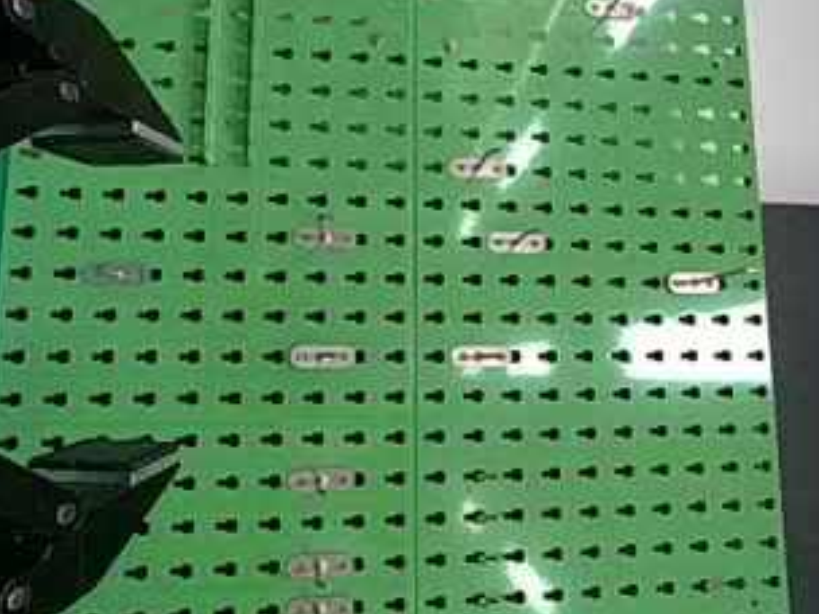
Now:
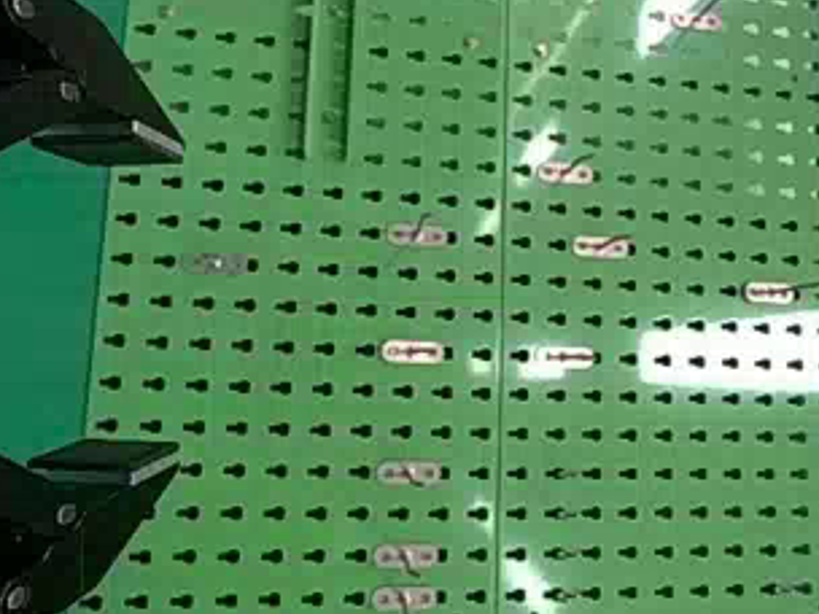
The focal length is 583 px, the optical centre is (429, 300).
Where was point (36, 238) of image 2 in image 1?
out of view
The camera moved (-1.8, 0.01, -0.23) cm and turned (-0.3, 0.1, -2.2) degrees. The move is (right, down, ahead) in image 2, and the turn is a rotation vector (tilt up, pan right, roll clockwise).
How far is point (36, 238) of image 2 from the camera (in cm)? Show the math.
In image 1: out of view, so can't triangulate
Depth by eye ≈ 76.6 cm
